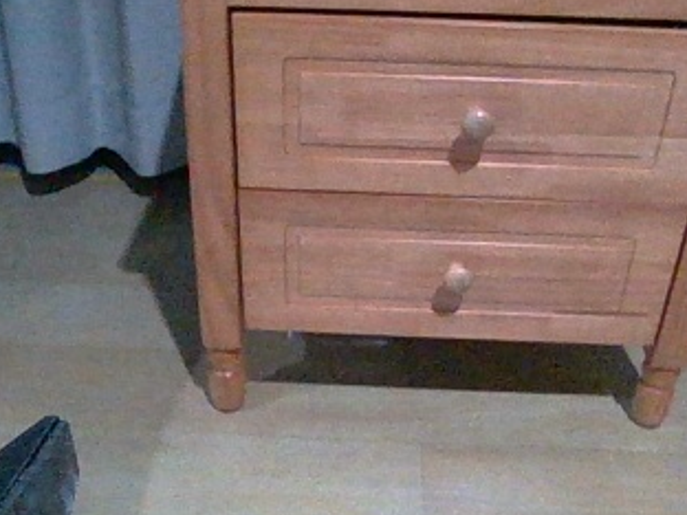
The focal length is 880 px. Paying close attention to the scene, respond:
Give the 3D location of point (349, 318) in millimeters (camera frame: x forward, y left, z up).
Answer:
(752, -5, -52)

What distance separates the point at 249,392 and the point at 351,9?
0.412 m

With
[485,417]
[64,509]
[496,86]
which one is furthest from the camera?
[485,417]

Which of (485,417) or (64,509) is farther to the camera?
(485,417)

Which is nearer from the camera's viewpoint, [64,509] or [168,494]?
[64,509]

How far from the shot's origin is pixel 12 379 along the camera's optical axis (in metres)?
0.871

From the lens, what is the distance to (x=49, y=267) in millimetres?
1047

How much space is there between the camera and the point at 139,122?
1.099 metres

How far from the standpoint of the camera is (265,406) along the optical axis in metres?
0.858

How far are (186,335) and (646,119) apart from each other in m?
0.531

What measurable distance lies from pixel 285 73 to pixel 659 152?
28.6cm

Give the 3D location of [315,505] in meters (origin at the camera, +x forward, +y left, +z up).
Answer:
(0.749, 0.024, -0.212)

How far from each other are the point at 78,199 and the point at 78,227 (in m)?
0.078

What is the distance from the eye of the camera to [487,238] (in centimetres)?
70.4

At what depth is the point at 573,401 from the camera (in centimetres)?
87.1

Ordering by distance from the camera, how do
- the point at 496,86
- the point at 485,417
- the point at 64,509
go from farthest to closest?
the point at 485,417 > the point at 496,86 > the point at 64,509

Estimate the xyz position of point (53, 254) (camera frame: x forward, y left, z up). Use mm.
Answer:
(1078, 355, 4)

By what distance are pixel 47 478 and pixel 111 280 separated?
96.9 cm

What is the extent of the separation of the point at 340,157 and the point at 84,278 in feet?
1.579

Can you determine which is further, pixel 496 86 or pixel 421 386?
pixel 421 386

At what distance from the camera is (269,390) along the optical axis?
0.879 meters

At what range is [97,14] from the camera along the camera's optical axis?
3.535 ft

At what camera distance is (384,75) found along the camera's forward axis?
637 millimetres
